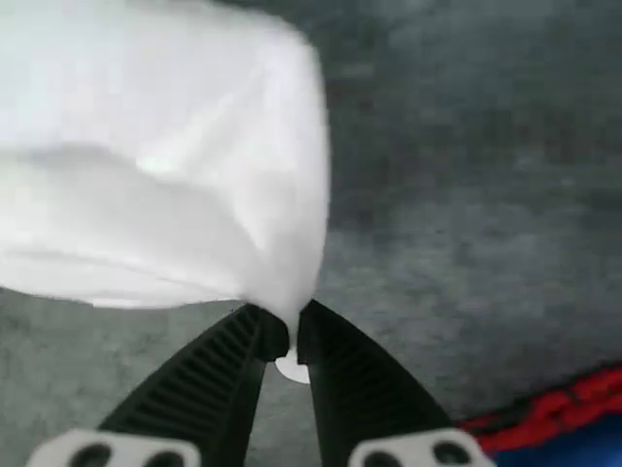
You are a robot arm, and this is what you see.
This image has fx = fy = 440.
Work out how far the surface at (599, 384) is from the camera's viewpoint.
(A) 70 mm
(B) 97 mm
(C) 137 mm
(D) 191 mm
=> (D)
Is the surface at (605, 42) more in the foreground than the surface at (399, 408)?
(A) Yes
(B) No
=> (B)
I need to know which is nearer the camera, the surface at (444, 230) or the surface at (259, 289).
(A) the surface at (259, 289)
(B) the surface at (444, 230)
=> (A)
